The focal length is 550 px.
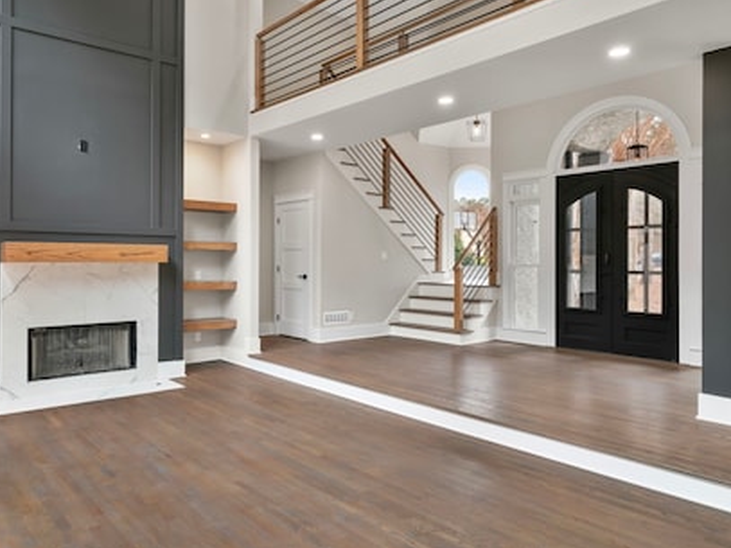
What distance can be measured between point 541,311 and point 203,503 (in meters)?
5.67

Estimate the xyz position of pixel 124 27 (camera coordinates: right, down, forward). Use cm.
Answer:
(-256, -261, 555)

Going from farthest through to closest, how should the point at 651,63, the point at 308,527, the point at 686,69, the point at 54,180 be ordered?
the point at 686,69 → the point at 54,180 → the point at 651,63 → the point at 308,527

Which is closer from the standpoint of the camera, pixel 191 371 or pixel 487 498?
pixel 487 498

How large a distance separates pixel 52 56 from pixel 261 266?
4.12 m

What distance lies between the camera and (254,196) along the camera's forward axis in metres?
6.71

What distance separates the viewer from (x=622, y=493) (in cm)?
334

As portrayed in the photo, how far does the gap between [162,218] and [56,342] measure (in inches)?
65.6

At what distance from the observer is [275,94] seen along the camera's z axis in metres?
7.76

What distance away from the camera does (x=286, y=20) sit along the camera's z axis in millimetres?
6076

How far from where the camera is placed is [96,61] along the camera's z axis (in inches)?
212

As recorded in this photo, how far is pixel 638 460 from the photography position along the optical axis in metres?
3.45

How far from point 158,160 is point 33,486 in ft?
12.1

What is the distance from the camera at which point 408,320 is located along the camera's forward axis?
8.55 meters

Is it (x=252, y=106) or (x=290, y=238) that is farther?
(x=290, y=238)

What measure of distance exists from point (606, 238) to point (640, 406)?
2.95 m

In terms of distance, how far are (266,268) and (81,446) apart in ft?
15.7

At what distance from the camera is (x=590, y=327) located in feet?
23.5

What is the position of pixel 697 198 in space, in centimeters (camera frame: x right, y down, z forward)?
(362, -84, 624)

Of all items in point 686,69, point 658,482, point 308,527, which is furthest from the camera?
point 686,69

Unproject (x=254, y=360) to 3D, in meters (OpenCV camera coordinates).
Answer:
(-1.34, 1.02, 6.50)

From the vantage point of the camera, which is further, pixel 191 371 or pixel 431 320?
pixel 431 320

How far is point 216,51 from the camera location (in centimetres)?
633
